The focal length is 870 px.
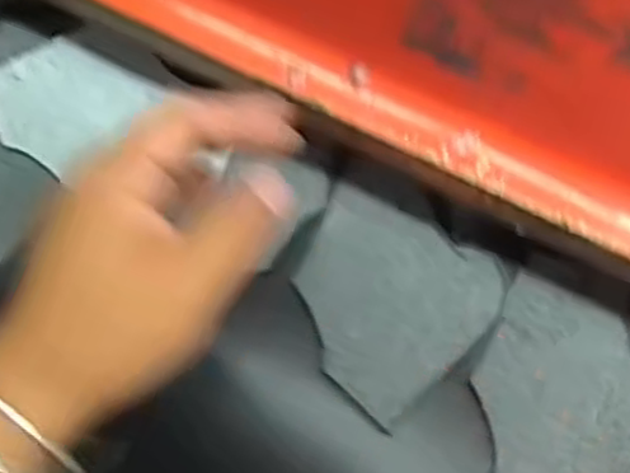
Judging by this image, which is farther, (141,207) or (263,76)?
(263,76)

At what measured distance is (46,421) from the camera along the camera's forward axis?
0.920ft

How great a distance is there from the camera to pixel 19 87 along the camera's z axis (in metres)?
0.45

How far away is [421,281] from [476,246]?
1.42 inches

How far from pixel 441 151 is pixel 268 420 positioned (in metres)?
0.15

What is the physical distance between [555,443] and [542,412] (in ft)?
0.05

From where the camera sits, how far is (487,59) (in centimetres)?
35.1

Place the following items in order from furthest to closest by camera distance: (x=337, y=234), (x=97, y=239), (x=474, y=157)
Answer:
(x=337, y=234)
(x=474, y=157)
(x=97, y=239)

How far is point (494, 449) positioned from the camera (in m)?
0.41

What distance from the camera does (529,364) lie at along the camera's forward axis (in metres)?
0.43

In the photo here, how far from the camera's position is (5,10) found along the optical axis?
454mm

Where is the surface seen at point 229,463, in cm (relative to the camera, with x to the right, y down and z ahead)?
(-4.0, 10.7, 40.9)

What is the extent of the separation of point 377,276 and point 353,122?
0.08 meters

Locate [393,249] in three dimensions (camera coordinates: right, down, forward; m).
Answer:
(0.039, 0.007, 0.442)

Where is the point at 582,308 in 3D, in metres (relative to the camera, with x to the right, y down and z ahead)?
(0.135, 0.036, 0.448)

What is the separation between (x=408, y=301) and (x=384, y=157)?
78 mm

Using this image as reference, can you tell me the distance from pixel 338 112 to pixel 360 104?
0.034ft

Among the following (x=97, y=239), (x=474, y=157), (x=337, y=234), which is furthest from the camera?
(x=337, y=234)

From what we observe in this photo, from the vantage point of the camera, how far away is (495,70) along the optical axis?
35.8 cm

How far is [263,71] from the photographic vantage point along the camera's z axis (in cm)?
40.3

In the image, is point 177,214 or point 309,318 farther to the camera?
point 309,318

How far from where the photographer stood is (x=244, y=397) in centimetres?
40.8
